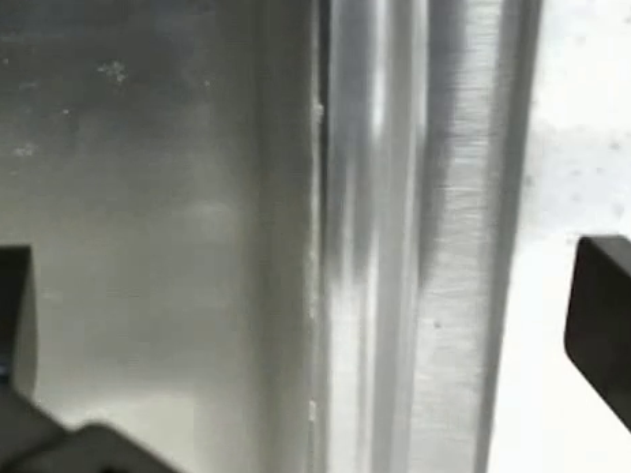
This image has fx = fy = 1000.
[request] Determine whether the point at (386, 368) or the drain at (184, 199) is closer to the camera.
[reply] can't see any drain
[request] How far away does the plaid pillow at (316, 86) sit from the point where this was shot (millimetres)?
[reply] not visible
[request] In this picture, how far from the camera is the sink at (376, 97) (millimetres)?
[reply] 265 mm
